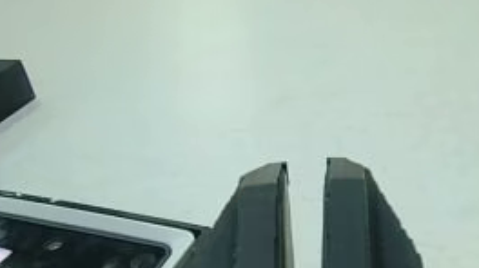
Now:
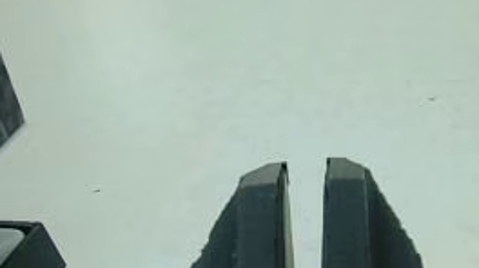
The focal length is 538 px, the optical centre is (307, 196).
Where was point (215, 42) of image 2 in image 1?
[346, 69]
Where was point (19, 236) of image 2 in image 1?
[189, 237]
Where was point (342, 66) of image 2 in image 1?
[478, 106]
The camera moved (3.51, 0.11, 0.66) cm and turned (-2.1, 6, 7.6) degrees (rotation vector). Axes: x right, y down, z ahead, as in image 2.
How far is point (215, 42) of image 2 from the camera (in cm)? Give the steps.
Same point in image 1: (346, 69)
Lens distortion: small
Corrected for the turn = (346, 69) rotated by (2.1, -6, -7.6) degrees = (271, 48)
Disparity in x = 271 − 215 = 56 px
Pixels from centre = 271 − 307 = -36 px
Depth = (focal length × move right − pixels from centre × move ahead) ÷ disparity = (538 × 3.51 − (-36) × 0.66) ÷ 56 = (1888.38 − (-23.76)) ÷ 56 = 1912.14 ÷ 56 = 34.1 cm
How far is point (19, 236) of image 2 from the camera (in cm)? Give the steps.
Same point in image 1: (189, 237)
Lens distortion: small
Corrected for the turn = (189, 237) rotated by (2.1, -6, -7.6) degrees = (134, 238)
Disparity in x = 134 − 19 = 115 px
Pixels from centre = 134 − 307 = -173 px
Depth = (focal length × move right − pixels from centre × move ahead) ÷ disparity = (538 × 3.51 − (-173) × 0.66) ÷ 115 = (1888.38 − (-114.18)) ÷ 115 = 2002.56 ÷ 115 = 17.4 cm
